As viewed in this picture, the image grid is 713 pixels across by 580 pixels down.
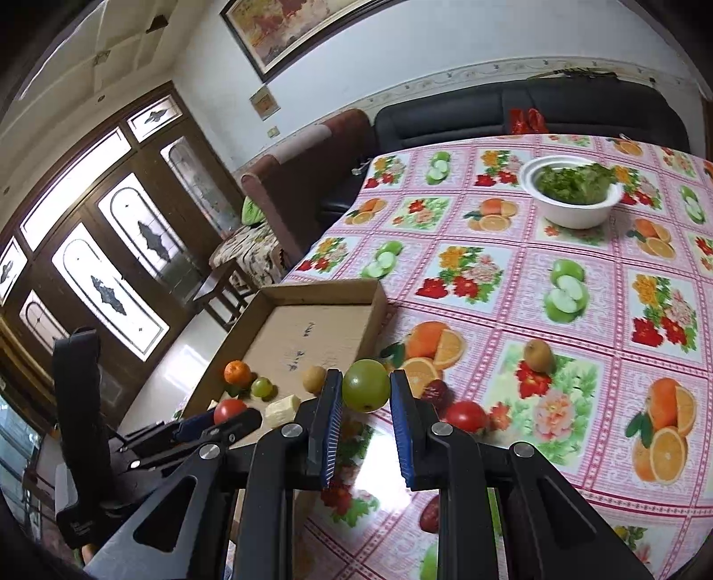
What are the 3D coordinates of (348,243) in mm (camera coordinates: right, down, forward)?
(-26, -109, 460)

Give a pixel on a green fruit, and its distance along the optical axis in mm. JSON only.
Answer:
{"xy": [366, 385], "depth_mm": 111}

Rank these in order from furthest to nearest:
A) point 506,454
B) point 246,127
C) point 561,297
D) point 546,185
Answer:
point 246,127
point 546,185
point 561,297
point 506,454

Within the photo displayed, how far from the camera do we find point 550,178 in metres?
0.269

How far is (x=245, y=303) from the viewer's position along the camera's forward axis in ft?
6.739

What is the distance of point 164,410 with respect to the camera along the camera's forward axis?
1.827m

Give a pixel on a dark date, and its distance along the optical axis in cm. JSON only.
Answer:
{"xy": [435, 391], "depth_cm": 20.8}

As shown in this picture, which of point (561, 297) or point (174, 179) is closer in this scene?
point (561, 297)

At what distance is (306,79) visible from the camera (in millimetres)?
1533

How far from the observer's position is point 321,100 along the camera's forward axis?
1.655 m

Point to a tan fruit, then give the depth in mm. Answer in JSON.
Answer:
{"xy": [538, 356], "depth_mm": 182}

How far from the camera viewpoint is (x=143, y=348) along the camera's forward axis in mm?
2320

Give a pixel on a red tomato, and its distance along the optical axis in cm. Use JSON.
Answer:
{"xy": [466, 416], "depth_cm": 17.2}

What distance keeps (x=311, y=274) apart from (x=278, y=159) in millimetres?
1101

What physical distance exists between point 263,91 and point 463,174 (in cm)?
238.3

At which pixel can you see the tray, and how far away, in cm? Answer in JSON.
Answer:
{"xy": [312, 290], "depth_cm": 35.7}

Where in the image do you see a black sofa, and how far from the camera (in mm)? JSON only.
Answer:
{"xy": [513, 112], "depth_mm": 890}

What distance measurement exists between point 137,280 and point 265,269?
1729 millimetres

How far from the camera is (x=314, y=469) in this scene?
6.4 cm

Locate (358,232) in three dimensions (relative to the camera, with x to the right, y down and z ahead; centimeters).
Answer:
(-1.0, -12.9, 46.5)

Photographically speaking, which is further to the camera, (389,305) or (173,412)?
(173,412)

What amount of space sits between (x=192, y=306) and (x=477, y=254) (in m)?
2.992

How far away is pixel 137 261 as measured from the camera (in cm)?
213.5
